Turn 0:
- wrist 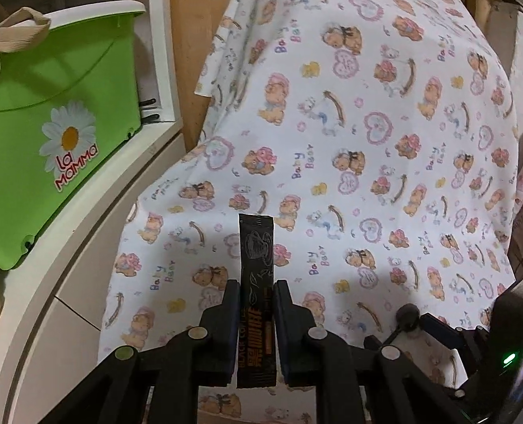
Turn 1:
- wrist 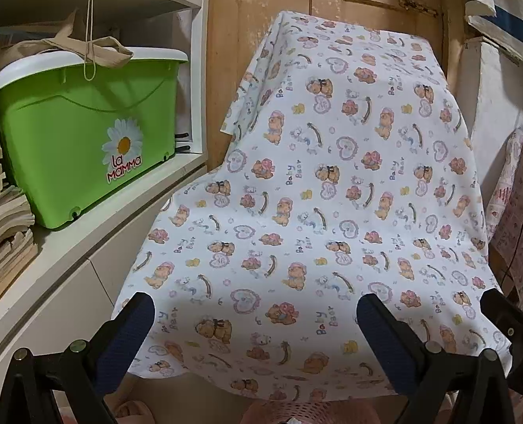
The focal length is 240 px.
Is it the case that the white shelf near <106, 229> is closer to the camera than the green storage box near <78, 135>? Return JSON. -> {"answer": false}
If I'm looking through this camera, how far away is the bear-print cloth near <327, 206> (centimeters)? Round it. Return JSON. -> {"answer_cm": 37}
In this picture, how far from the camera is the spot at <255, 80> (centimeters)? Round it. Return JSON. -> {"answer_cm": 49}
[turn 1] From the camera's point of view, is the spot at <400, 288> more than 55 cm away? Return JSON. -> {"answer": false}
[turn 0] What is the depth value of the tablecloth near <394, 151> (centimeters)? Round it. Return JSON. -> {"answer_cm": 23}
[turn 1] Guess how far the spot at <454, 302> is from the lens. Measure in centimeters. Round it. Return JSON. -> {"answer_cm": 24}
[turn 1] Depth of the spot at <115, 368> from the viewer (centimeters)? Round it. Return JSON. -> {"answer_cm": 6}
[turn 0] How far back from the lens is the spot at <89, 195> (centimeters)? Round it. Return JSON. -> {"answer_cm": 30}
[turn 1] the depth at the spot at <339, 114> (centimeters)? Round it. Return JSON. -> {"answer_cm": 32}
